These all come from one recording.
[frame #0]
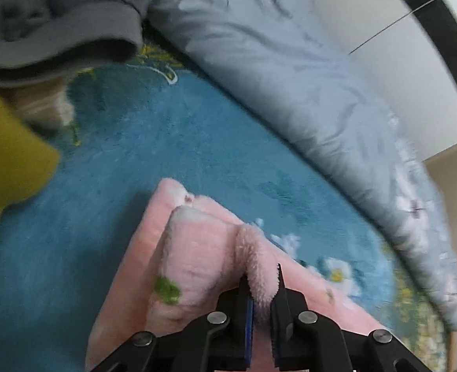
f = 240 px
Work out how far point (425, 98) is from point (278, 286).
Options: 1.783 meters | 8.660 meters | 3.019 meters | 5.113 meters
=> 1.783 meters
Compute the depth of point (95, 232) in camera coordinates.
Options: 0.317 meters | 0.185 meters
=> 0.185 meters
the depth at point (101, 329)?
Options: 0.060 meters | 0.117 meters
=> 0.117 meters
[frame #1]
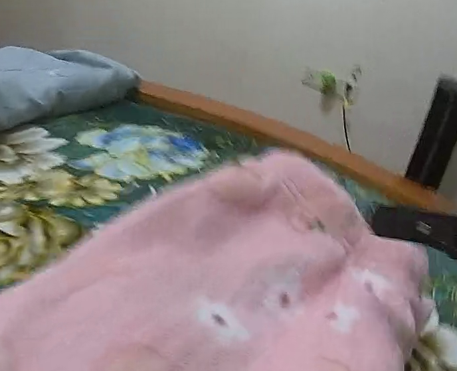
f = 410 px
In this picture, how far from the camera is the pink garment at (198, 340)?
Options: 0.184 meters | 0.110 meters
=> 0.184 meters
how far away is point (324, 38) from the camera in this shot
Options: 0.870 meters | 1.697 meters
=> 1.697 meters
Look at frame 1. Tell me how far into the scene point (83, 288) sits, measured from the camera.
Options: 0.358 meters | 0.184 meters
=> 0.184 meters
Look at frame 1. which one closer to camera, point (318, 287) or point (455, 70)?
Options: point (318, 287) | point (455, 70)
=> point (318, 287)
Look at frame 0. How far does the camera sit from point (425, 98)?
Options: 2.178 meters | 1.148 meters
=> 1.148 meters
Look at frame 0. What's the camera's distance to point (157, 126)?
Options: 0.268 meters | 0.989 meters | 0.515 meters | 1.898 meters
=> 0.268 meters
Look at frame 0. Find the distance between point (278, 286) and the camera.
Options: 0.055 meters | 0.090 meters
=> 0.090 meters
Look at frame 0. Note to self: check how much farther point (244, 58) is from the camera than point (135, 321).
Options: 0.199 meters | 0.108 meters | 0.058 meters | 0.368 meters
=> 0.199 meters
